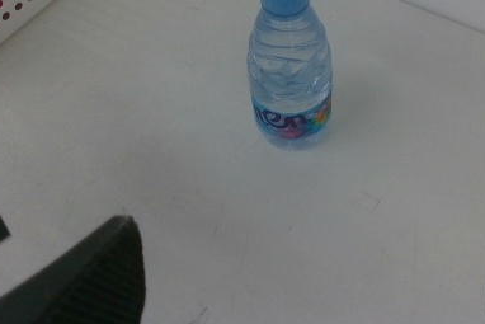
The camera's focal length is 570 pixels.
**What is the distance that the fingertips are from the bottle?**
28.2 cm

